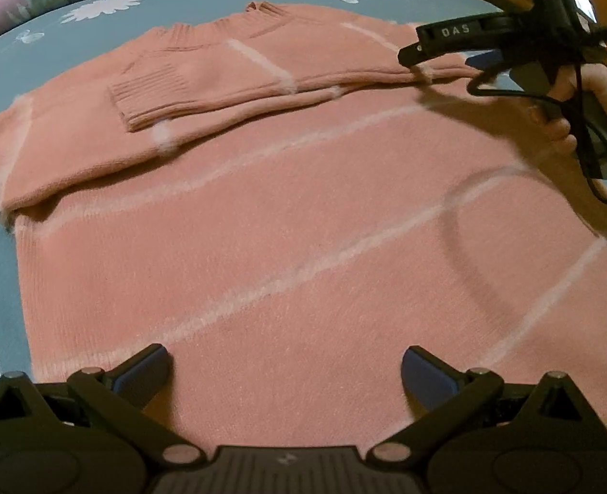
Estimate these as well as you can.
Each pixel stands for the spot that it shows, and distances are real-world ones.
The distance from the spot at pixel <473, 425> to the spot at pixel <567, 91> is 24.2 cm.
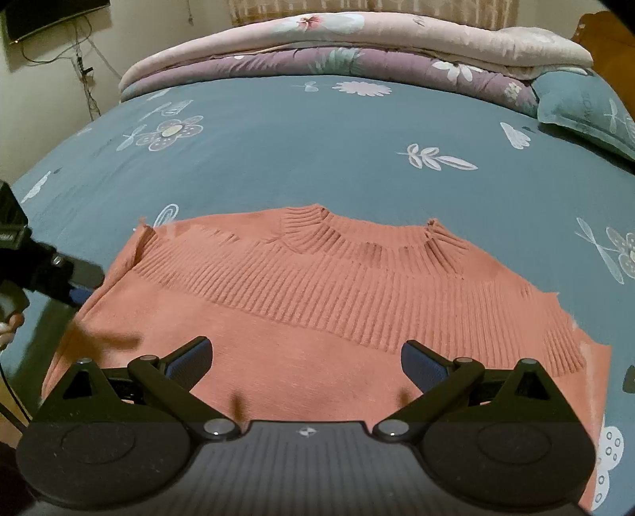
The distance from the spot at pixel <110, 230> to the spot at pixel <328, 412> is 36.1 cm.
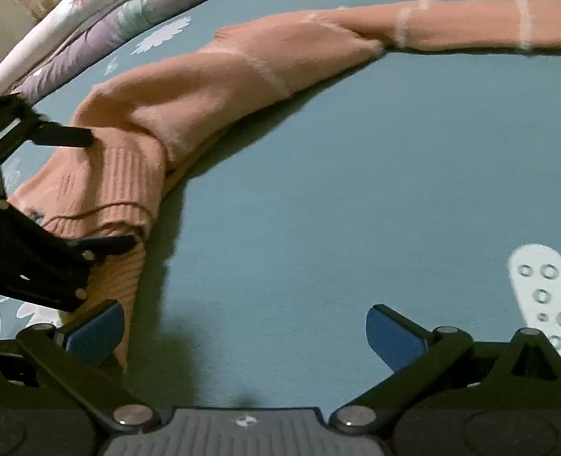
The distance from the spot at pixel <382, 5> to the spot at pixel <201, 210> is 26.5 cm.
